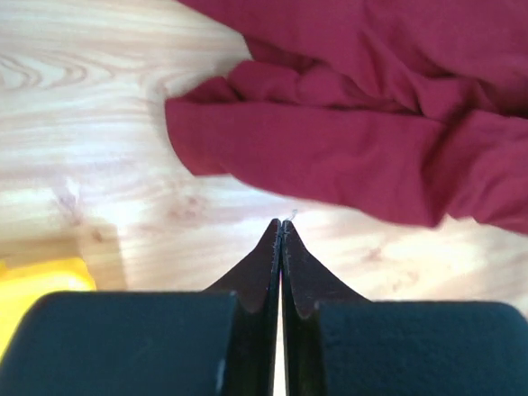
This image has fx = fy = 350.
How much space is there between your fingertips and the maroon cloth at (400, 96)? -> Around 223mm, I'd say.
